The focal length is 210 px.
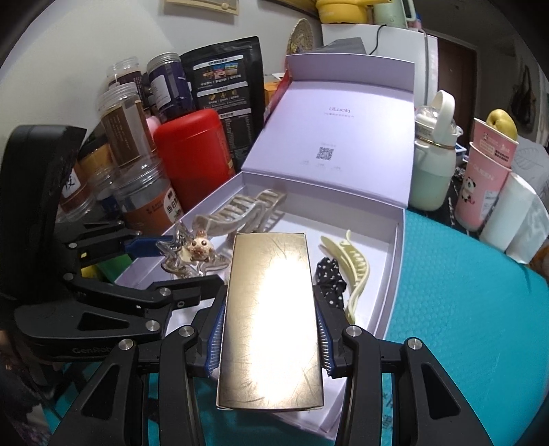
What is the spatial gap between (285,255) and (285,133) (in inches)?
8.93

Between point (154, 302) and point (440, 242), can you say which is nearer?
point (154, 302)

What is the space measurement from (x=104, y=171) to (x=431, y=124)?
0.486 meters

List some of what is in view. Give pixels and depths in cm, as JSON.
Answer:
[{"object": "flat gold rectangular case", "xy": [271, 319], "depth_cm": 9.2}]

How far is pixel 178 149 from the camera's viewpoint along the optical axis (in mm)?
236

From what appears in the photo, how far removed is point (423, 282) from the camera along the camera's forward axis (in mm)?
184

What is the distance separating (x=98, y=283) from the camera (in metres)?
0.085

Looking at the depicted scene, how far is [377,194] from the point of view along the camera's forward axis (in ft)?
0.684

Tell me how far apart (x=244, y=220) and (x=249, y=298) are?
0.411ft

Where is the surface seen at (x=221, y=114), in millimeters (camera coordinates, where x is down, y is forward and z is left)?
(-199, 306, 82)

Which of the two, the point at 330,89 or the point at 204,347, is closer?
the point at 204,347

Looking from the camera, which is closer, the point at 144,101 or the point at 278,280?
the point at 278,280

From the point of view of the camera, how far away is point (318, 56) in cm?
25.8

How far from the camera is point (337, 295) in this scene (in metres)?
0.169

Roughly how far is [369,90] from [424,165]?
0.148 meters

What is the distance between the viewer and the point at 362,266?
0.193m

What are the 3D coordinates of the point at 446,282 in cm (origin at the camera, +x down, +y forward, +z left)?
(5.6, 17.6, -20.3)

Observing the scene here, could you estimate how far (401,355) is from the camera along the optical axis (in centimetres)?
6.3
